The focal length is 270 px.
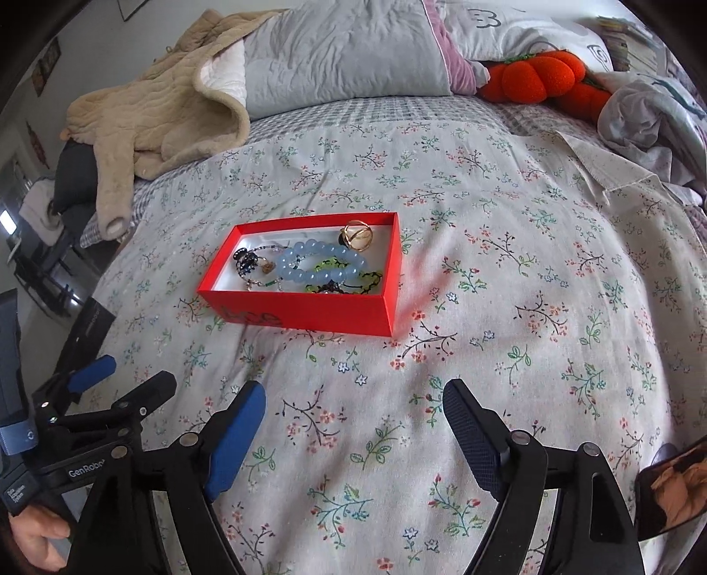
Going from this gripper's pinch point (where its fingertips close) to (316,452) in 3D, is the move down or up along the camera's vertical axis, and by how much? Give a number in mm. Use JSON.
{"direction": "down", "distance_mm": 68}

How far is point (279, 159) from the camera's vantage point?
0.436 m

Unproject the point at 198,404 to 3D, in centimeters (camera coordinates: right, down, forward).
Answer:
(-15.4, 9.1, 22.6)

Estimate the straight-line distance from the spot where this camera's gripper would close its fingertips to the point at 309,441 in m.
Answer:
0.093

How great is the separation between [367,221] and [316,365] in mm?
134

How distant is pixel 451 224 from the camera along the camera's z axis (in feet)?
0.902

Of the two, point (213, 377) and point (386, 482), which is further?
point (213, 377)

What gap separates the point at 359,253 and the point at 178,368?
0.234m

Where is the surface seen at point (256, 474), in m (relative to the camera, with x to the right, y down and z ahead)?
(-0.077, 0.127, 0.175)

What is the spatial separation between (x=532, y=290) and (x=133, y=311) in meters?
0.522

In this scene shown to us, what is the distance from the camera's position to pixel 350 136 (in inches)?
16.05

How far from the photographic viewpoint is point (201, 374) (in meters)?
0.246

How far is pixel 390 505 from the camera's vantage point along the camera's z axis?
14.9 cm

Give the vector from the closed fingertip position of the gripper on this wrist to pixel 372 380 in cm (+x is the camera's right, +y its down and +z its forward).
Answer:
(1.2, 1.7, 8.0)

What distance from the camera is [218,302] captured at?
0.774ft

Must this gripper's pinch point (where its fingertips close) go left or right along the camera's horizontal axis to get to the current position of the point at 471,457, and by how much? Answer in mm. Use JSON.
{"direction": "right", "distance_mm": 39}

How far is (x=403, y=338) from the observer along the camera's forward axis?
0.218 m

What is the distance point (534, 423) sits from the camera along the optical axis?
0.523ft

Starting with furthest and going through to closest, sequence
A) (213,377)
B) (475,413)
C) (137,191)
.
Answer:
1. (137,191)
2. (213,377)
3. (475,413)

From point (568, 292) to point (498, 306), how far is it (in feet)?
0.268

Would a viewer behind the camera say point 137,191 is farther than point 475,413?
Yes

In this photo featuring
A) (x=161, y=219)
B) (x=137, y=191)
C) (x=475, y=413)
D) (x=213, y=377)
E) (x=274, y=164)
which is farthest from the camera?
(x=137, y=191)

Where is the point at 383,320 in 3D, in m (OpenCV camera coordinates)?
(0.022, 0.007, 0.203)

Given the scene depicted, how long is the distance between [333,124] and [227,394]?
1.655ft

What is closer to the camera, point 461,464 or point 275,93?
point 461,464

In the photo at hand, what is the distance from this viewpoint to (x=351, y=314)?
204 millimetres

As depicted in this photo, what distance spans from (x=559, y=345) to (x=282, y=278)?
0.249 meters
